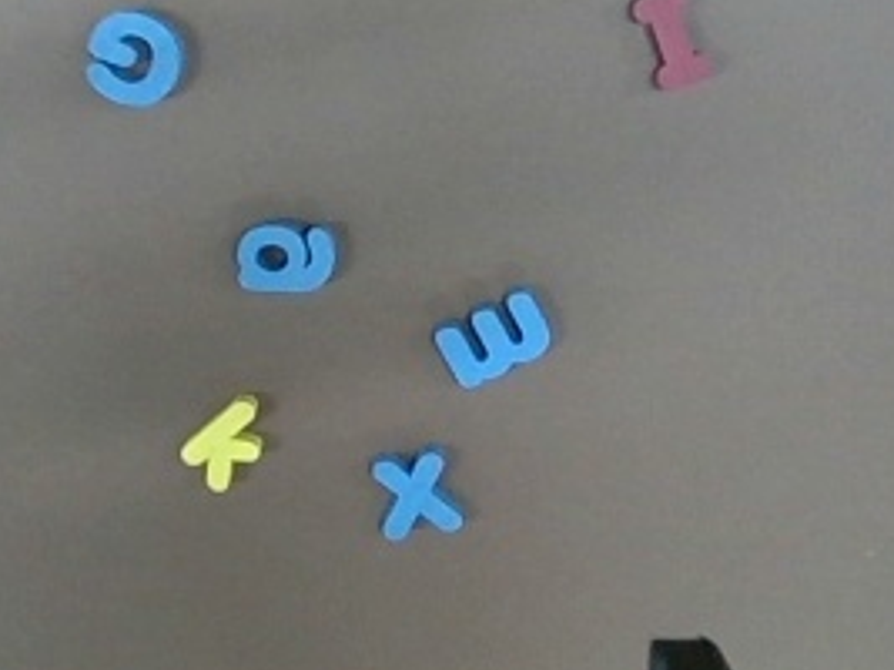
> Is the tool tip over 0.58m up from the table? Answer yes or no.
No.
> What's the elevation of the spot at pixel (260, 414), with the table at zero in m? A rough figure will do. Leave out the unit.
0.00
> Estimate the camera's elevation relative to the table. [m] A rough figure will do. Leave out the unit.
0.43
